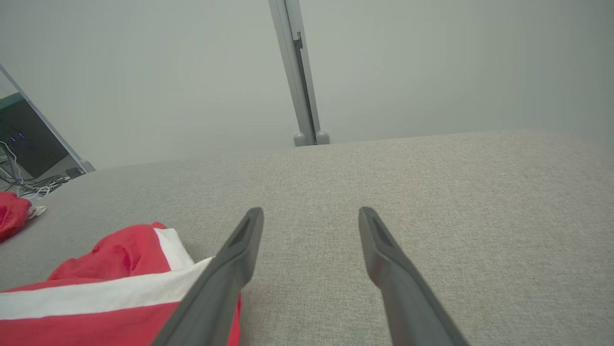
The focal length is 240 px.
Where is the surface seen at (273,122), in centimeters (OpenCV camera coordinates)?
(-10.6, -21.6, 72.7)

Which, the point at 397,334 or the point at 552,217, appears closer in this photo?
the point at 397,334

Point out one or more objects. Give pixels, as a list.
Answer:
- garment [111,283]

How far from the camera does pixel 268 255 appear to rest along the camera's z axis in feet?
0.790

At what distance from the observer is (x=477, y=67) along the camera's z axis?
1.784 ft

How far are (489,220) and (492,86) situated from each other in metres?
0.517

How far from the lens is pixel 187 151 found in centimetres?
84.8

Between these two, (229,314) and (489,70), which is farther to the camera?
(489,70)

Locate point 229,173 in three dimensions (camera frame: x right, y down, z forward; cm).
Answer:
(-13.0, -3.2, 39.1)

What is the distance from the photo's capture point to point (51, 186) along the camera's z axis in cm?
129.1

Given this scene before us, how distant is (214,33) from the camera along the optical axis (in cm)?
58.6

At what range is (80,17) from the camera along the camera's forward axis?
0.593 m

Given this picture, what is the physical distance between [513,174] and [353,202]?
19.2 cm

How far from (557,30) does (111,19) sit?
1.059 meters

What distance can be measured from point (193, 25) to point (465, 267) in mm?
744

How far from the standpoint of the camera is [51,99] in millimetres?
783

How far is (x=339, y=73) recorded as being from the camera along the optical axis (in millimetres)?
606

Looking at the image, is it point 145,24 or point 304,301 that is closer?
point 304,301
